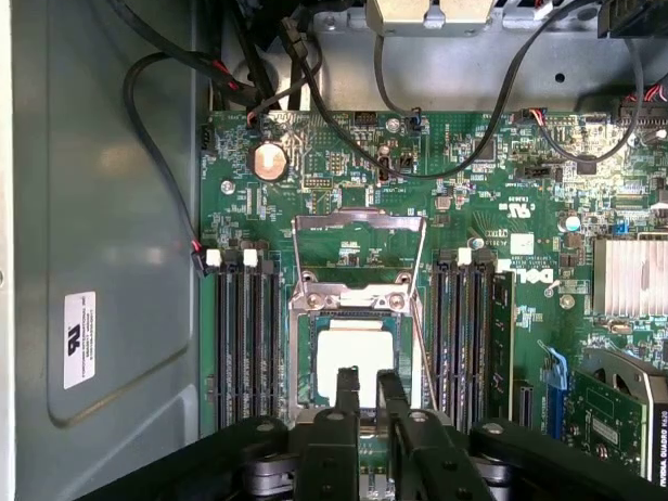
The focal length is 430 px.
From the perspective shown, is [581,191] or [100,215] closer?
[100,215]

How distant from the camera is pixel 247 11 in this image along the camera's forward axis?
247 mm

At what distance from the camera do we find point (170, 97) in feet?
0.687

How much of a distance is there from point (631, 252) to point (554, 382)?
82mm

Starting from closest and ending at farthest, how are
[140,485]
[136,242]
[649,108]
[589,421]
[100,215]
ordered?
[140,485]
[100,215]
[136,242]
[589,421]
[649,108]

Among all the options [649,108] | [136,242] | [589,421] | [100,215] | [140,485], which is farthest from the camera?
[649,108]

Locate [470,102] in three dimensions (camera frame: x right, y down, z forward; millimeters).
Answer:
(81, -89, 256)

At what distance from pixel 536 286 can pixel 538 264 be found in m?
0.013

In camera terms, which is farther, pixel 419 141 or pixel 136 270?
pixel 419 141

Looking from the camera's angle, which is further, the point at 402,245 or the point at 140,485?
the point at 402,245

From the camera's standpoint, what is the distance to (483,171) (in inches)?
9.54

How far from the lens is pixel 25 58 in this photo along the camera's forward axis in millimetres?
115

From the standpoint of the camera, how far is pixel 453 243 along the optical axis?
0.798ft

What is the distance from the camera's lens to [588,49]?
253 millimetres

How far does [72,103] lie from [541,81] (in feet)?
0.804

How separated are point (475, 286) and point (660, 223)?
0.112m

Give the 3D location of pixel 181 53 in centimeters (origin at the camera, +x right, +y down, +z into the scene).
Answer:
(-6.1, -7.8, 17.0)

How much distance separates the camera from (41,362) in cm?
12.3

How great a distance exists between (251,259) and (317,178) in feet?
0.197

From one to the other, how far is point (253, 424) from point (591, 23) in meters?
0.289

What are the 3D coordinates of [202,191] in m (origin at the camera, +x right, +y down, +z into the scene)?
(-0.076, -0.034, 0.248)

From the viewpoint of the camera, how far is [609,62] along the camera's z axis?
0.829 feet

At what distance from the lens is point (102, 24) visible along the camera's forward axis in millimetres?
148
